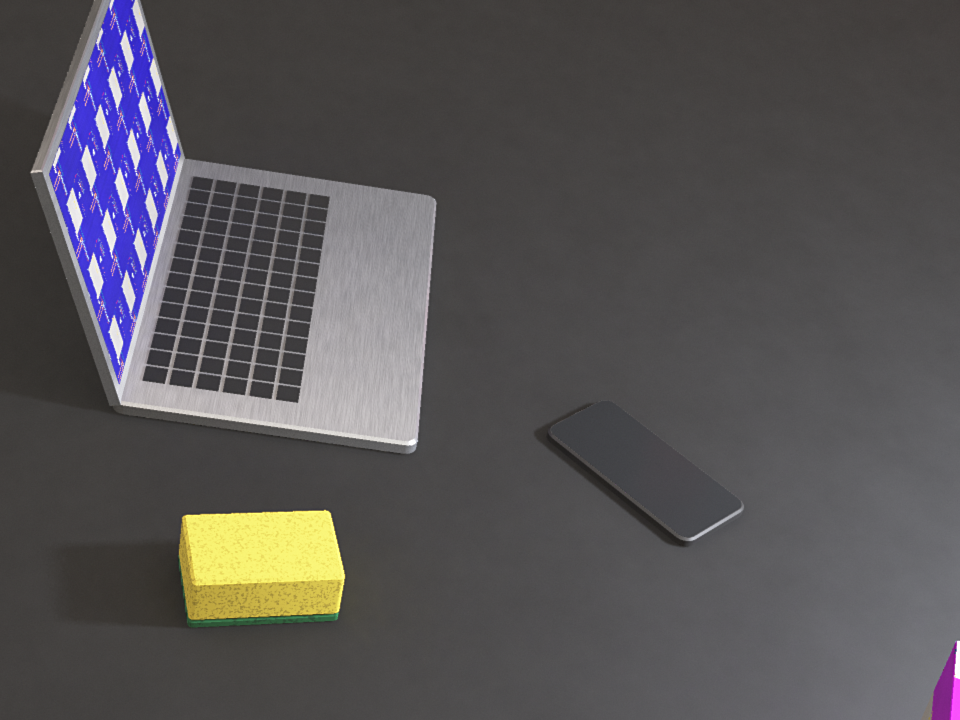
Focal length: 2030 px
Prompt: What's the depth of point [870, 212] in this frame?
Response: Looks like 1.79m.

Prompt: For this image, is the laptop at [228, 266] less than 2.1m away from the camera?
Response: Yep

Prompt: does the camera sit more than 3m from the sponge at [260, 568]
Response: Nope

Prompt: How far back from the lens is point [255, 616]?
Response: About 1.28m from the camera.

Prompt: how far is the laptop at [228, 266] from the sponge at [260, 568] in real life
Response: I get 0.35m.

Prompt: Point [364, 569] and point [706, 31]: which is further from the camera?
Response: The more distant is point [706, 31].

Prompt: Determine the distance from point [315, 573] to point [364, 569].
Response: roughly 0.07m

